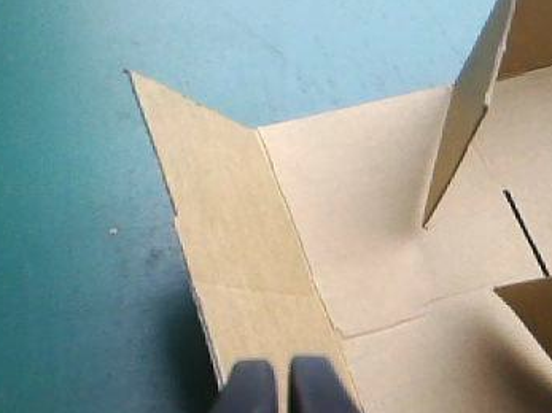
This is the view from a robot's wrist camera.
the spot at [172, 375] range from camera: 0.34 m.
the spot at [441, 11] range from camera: 0.47 m.
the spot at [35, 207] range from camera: 0.38 m.
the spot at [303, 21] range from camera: 0.46 m.
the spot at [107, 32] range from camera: 0.44 m.
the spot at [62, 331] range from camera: 0.34 m.
